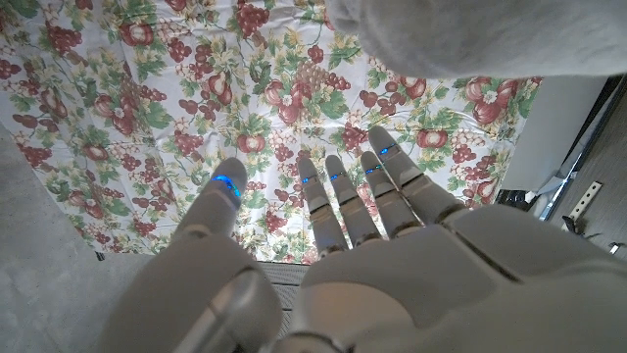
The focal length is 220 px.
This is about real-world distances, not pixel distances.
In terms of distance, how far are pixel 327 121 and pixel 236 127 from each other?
0.294m

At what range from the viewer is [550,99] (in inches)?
42.22

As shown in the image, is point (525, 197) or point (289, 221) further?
point (525, 197)

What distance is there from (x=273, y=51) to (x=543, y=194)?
5.488 ft

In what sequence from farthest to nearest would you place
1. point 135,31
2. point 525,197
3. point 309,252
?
point 525,197 > point 309,252 > point 135,31

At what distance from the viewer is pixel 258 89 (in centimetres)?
64.0

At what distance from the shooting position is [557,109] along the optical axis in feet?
3.552

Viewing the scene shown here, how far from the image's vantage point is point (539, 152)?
1199 millimetres

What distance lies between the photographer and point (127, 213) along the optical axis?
863 millimetres

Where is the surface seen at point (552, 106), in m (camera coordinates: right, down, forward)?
(1.190, -0.372, 1.083)

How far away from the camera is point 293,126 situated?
2.324 feet

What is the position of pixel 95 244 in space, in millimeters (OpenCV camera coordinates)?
(-963, 232, 951)

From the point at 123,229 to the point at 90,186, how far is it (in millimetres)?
191

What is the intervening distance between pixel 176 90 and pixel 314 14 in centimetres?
46.9

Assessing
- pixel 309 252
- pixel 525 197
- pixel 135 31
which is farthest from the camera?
pixel 525 197

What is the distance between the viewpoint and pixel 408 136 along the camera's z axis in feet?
2.194

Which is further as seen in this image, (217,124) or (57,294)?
(57,294)

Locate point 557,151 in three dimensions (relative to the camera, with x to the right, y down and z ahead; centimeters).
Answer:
(131.7, -17.7, 117.0)

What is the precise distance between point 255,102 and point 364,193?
448 millimetres

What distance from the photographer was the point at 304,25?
581 mm

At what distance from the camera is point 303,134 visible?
0.716 meters

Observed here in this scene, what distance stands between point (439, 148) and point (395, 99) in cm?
19.7

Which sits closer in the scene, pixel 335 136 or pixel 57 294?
pixel 335 136
